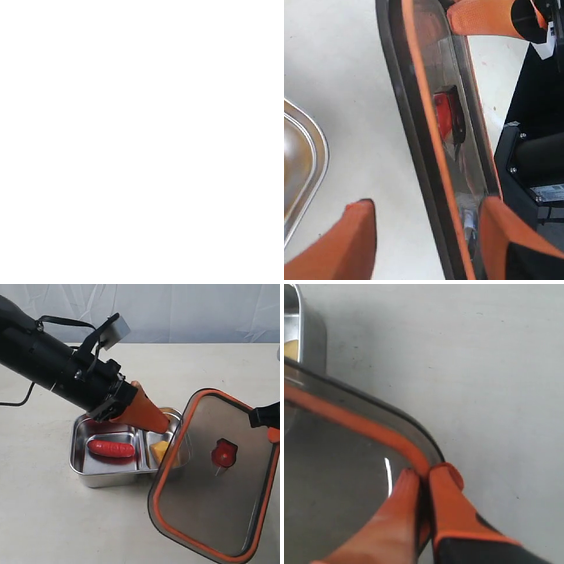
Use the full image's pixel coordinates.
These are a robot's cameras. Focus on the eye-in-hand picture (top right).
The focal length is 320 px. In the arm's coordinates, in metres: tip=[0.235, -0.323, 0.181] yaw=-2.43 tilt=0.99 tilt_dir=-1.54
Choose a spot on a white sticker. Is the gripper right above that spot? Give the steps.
White sticker: pixel (552, 191)
Spot straight below the gripper: (291, 235)
Gap right in the picture ≈ 0.361 m
Gap up in the picture ≈ 0.074 m
Picture right, in the arm's axes = (cos(yaw), sin(yaw)) = (cos(-2.43), sin(-2.43)) = (-0.757, -0.653)
Picture up, in the arm's axes = (-sin(yaw), cos(yaw)) = (0.653, -0.757)
Move = gap right × picture right + gap up × picture up = 0.361 × (-0.757, -0.653) + 0.074 × (0.653, -0.757) = (-0.225, -0.292) m
Target = tip + move = (0.235, -0.323) + (-0.225, -0.292) = (0.010, -0.615) m
Distance to move = √((-0.225)² + (-0.292)²) = 0.369 m
Lined up (within 0.02 m)? 0.369 ≥ 0.02, so no
